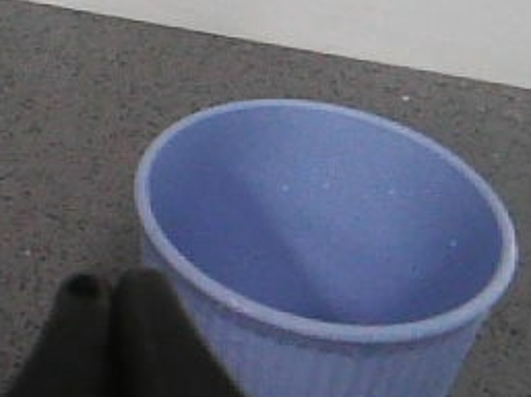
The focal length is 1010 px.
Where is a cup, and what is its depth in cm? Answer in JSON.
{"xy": [333, 251], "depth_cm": 26.0}
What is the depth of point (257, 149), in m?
0.255
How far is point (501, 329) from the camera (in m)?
0.346
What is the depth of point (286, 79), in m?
0.478
